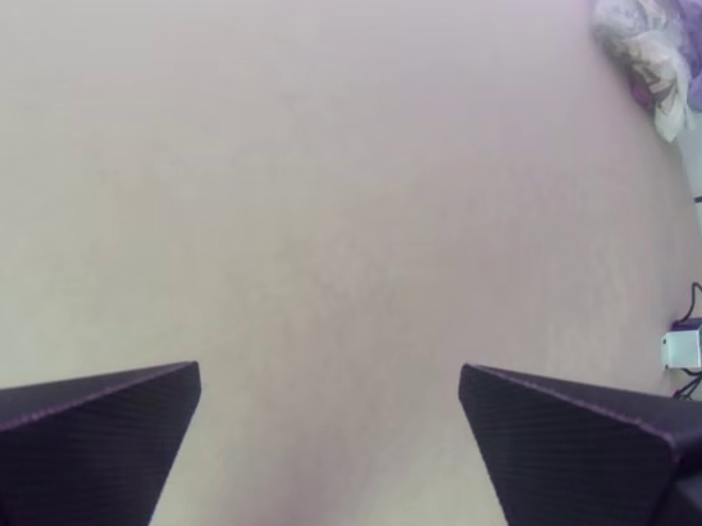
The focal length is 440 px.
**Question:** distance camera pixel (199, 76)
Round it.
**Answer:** 11 inches.

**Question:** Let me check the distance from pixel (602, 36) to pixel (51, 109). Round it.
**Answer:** 27 inches.

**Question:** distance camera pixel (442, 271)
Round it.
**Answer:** 13 inches.

